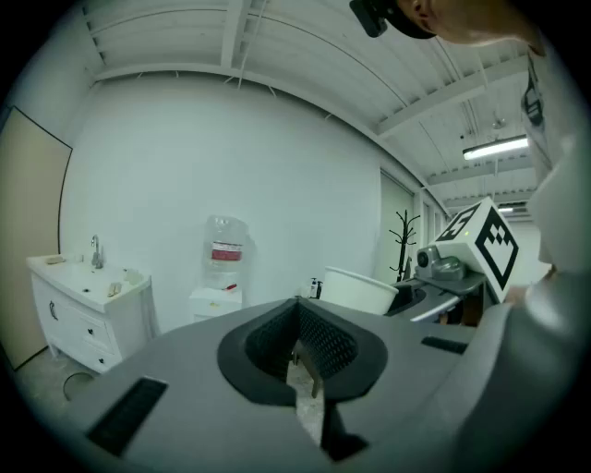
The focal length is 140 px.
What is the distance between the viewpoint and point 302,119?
1.225 m

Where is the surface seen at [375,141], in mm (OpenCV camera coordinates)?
(1076, -1272, 1543)

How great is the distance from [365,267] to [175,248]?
1831 millimetres

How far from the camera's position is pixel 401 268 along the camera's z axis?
135.9cm

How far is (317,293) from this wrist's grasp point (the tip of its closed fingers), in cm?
116.2

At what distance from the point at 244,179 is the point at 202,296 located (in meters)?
0.857

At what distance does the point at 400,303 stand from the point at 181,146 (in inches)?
56.99

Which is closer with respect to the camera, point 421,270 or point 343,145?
point 421,270

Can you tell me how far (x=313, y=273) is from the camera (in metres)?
1.232

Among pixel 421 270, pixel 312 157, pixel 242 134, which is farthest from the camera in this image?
pixel 312 157

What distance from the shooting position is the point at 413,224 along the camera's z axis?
7.819 feet

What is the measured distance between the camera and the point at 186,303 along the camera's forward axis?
2.649ft

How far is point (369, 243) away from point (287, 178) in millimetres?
1186

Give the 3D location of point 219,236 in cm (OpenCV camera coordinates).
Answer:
(-43.2, 1.1, 72.3)

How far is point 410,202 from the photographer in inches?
93.32

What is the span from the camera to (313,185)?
1250 millimetres

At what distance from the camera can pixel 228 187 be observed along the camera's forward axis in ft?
3.153

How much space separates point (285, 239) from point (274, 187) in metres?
0.437

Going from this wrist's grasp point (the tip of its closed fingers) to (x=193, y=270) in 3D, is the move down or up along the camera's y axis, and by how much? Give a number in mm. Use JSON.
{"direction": "down", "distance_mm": 199}

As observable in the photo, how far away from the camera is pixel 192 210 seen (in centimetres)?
85.7

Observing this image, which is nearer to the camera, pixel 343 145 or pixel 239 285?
pixel 239 285

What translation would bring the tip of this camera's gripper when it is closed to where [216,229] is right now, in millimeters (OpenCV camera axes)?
(-458, -84, 613)

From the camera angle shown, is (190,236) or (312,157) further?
(312,157)

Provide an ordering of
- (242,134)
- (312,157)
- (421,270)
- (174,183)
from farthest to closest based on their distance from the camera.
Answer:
(312,157), (242,134), (174,183), (421,270)

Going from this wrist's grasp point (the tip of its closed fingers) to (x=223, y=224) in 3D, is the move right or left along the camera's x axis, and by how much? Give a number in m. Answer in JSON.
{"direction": "left", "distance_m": 0.425}

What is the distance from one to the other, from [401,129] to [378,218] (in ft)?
4.343

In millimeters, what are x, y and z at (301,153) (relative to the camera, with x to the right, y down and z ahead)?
(48, -769, 1209)
